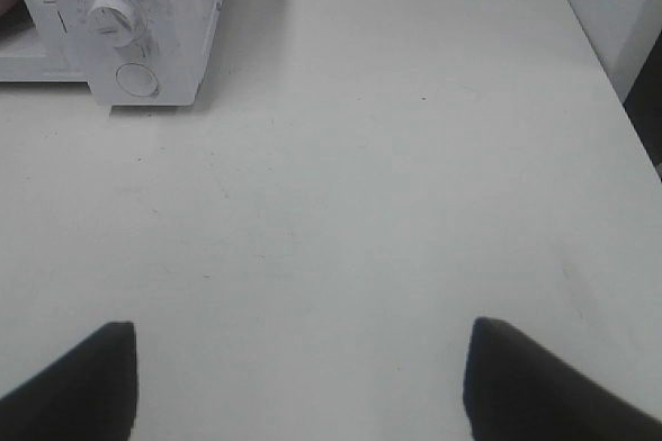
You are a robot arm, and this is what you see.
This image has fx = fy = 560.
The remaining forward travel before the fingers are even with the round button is 416 millimetres.
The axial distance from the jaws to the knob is 365 millimetres.
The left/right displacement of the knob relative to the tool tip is 138 millimetres left.
